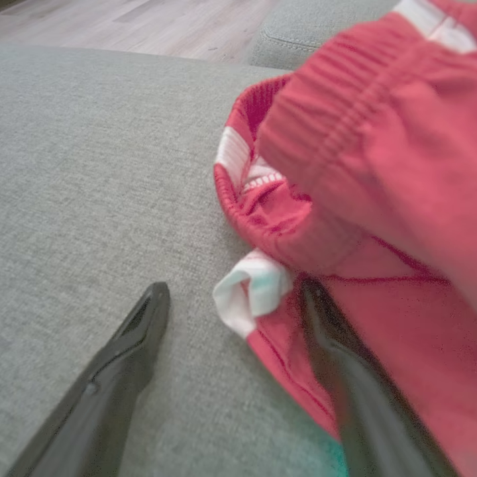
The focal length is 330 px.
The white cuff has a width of 22 mm.
